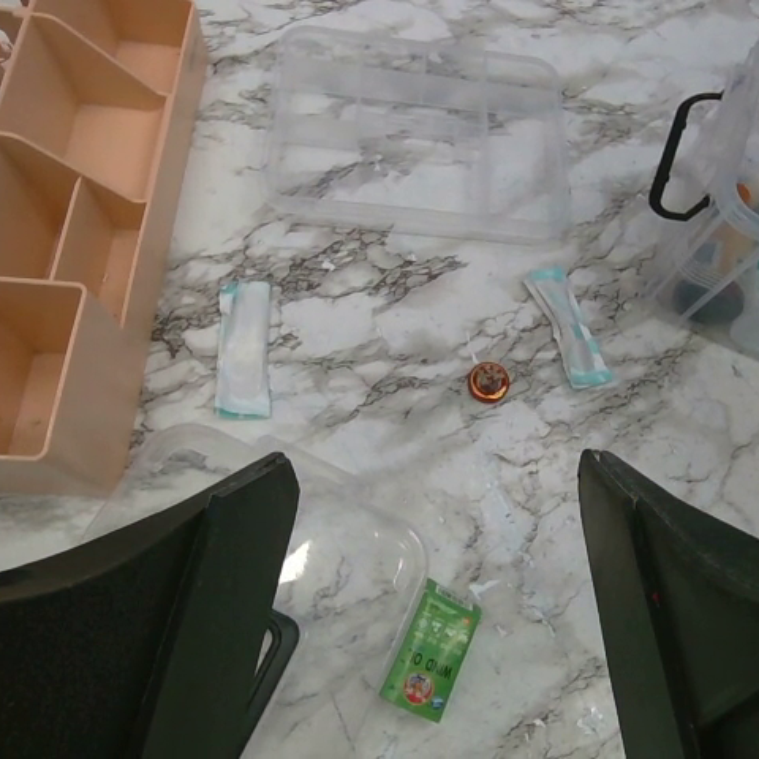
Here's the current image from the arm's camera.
How much jaw opening does the green packet require?
Answer:
32 millimeters
Which is the closer of the two, the green packet or the black handle?
Answer:
the green packet
What length does the green packet have?
Answer:
59 millimeters
